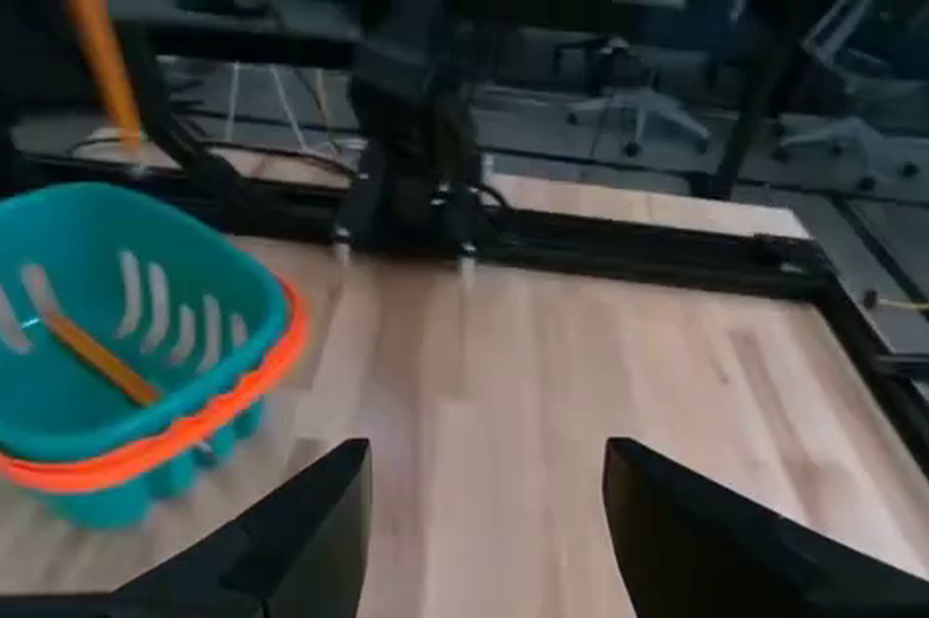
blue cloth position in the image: Not in the image
